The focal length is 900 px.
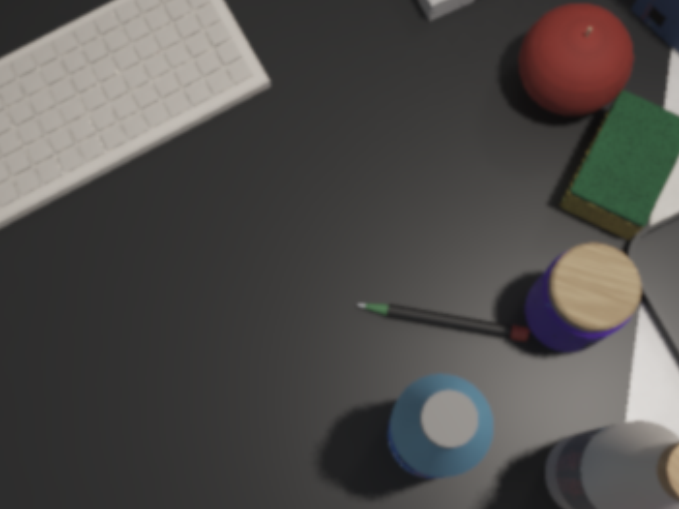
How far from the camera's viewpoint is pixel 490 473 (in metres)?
0.654

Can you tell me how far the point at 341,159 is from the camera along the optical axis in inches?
28.22

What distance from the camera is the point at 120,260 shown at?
70.3 centimetres

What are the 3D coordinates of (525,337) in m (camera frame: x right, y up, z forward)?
(0.137, -0.061, 0.668)

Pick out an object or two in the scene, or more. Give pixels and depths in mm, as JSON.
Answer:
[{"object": "bottle", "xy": [635, 475], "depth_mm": 477}, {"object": "keyboard", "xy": [37, 124], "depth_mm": 716}, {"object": "sponge", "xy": [627, 165], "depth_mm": 663}]

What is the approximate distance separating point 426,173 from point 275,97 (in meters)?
0.138

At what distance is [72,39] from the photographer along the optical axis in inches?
28.87

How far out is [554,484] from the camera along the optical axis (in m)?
0.624

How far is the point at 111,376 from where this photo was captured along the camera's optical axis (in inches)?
26.82

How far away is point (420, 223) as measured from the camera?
0.701 metres

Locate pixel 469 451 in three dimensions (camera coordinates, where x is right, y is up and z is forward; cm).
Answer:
(7.4, -11.2, 51.4)

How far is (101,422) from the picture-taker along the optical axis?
0.673 metres
